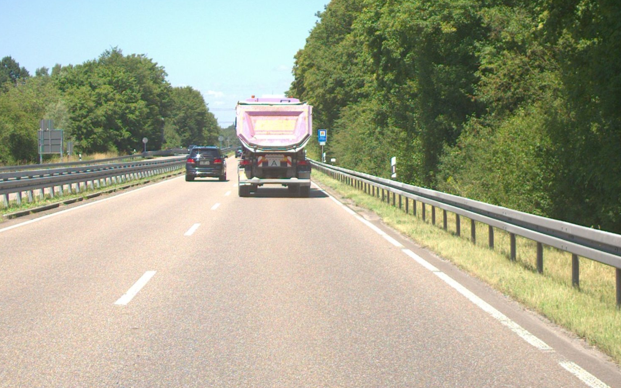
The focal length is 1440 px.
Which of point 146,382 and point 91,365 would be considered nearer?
point 146,382

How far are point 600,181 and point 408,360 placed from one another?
1776cm

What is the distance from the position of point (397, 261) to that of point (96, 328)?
8.28 m

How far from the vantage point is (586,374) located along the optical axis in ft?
33.5

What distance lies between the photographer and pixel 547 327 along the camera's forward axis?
1294 cm

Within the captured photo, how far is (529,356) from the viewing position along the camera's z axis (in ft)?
36.5

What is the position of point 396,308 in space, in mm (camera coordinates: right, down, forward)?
(855, 1134, 14397)

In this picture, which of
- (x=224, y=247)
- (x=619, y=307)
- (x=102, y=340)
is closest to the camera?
(x=102, y=340)

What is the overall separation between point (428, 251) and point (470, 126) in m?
26.4

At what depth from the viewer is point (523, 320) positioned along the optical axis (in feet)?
43.9

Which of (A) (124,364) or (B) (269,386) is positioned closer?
(B) (269,386)

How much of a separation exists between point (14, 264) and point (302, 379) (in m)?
10.5

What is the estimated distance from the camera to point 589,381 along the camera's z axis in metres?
9.89

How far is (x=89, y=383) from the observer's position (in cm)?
957

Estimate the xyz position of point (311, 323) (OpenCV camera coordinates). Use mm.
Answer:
(6, 1169, 13055)

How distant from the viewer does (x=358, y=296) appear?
15393mm

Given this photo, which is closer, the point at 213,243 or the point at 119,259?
the point at 119,259

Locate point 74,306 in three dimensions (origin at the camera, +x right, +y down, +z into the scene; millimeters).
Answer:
(-2358, 1118, 14386)

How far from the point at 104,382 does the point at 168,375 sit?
536mm

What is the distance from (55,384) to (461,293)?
7219mm

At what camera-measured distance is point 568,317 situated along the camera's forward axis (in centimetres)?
1309

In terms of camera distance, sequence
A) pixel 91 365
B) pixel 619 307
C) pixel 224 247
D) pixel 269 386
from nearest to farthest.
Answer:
pixel 269 386
pixel 91 365
pixel 619 307
pixel 224 247

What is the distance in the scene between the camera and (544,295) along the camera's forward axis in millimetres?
14683
